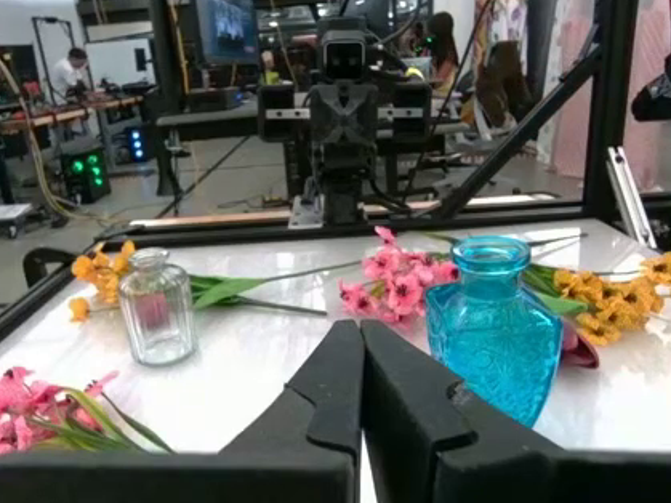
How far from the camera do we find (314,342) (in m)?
0.483

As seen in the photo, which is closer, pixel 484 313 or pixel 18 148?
pixel 484 313

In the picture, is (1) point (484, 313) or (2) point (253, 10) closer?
(1) point (484, 313)

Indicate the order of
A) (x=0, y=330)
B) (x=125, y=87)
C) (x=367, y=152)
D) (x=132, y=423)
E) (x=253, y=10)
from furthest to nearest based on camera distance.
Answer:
(x=125, y=87)
(x=253, y=10)
(x=367, y=152)
(x=0, y=330)
(x=132, y=423)

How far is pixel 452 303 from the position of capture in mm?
315

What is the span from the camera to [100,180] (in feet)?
16.231

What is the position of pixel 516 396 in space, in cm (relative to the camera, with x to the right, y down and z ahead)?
(10.7, 8.6, 31.1)

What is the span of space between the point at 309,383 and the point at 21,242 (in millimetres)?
4628

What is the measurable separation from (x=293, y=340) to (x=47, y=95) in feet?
17.443

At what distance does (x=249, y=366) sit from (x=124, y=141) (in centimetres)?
578.6

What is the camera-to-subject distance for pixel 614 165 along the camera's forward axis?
2.387ft

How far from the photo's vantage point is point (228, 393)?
41.4cm

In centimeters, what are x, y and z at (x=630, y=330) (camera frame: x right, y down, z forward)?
(25.7, 7.0, 46.2)

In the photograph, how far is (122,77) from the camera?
542.6cm

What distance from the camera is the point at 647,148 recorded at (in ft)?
12.221

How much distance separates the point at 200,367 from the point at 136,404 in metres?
0.065

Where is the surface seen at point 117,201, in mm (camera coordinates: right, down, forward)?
(-2077, -478, 4848)

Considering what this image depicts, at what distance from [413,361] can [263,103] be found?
1.745ft

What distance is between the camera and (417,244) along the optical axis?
2.364 feet

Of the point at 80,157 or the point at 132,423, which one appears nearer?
the point at 132,423

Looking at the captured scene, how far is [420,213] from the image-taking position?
2.526 ft

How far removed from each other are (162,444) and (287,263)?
0.358 meters

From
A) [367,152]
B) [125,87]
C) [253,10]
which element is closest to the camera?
[367,152]
